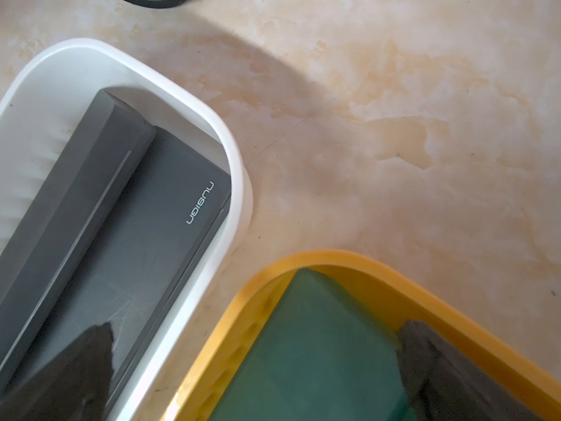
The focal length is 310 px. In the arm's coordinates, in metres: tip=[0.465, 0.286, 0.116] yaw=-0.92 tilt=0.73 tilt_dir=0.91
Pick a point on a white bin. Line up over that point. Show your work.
White bin: pixel (96, 48)
Spot straight below the gripper: (283, 312)
Gap right in the image ≈ -0.099 m
Gap up in the image ≈ 0.131 m
Image right, in the arm's axes = (cos(yaw), sin(yaw)) = (cos(-0.92), sin(-0.92)) = (0.606, -0.796)
Image up, in the arm's axes = (-sin(yaw), cos(yaw)) = (0.796, 0.606)
Move = gap right · image right + gap up · image up = -0.099 · (0.606, -0.796) + 0.131 · (0.796, 0.606) = (0.044, 0.158) m
Target = tip + move = (0.465, 0.286) + (0.044, 0.158) = (0.509, 0.444) m
Distance to move = √(0.044² + 0.158²) = 0.164 m
Lined up already (within 0.02 m)? 0.164 ≥ 0.02, so no
